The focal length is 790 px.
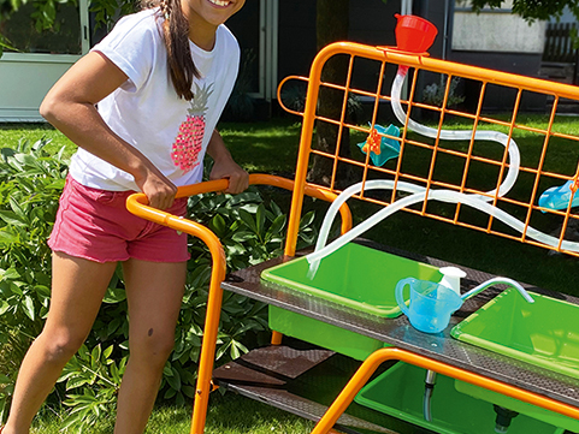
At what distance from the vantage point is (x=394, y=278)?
2.50m

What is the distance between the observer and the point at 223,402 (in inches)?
126

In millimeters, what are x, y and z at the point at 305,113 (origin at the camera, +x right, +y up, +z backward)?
(47, 298, -2273)

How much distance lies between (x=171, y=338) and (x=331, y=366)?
53 centimetres

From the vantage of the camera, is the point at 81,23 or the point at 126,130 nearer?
the point at 126,130

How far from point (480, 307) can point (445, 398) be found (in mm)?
580

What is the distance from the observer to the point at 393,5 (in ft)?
35.5

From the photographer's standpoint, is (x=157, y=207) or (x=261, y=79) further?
(x=261, y=79)

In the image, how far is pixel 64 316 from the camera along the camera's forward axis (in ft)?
7.68

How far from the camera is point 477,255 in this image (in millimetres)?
5135

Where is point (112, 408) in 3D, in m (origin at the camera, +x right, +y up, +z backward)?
(-0.65, -0.71, -3.03)

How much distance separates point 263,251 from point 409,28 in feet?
4.17

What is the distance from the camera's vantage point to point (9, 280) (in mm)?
2864

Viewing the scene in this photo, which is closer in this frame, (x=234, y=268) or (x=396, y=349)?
(x=396, y=349)

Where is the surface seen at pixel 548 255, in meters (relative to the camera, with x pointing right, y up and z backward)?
(1.77, -0.27, -5.27)

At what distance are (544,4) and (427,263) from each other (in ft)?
12.6

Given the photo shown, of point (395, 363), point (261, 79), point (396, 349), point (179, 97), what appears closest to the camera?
point (396, 349)

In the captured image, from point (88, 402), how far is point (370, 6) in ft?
29.0

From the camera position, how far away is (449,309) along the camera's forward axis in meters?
1.92

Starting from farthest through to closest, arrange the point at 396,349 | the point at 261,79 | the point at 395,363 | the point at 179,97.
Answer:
the point at 261,79, the point at 395,363, the point at 179,97, the point at 396,349

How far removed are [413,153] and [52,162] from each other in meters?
4.48

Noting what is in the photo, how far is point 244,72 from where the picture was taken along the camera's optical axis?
10.3 metres

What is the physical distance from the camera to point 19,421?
2.49 m
